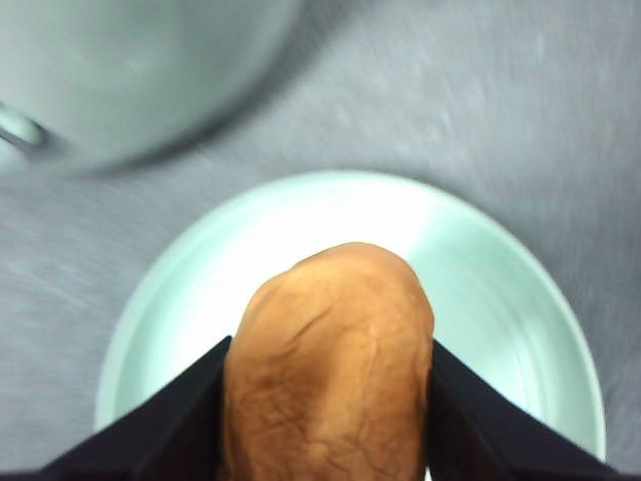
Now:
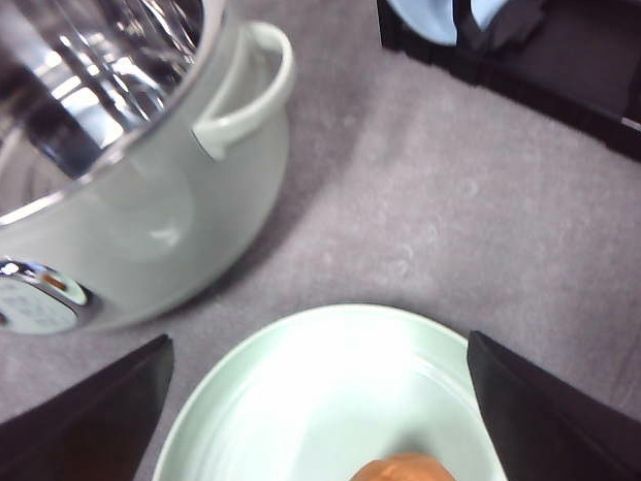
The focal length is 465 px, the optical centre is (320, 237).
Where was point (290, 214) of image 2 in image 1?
[299, 51]
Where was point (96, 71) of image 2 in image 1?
out of view
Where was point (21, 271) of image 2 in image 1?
out of view
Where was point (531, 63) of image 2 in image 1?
out of view
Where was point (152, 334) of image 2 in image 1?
[120, 183]
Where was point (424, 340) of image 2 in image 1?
[450, 223]
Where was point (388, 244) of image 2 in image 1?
[419, 103]
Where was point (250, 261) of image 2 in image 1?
[244, 107]
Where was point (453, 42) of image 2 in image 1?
out of view
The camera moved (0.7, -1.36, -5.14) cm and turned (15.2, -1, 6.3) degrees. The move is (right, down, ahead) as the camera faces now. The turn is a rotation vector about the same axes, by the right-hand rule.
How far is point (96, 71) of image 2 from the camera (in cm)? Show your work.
In image 1: out of view, so can't triangulate
Depth ≈ 36.6 cm
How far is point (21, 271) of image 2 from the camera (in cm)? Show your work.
In image 1: out of view, so can't triangulate
Depth ≈ 21.6 cm
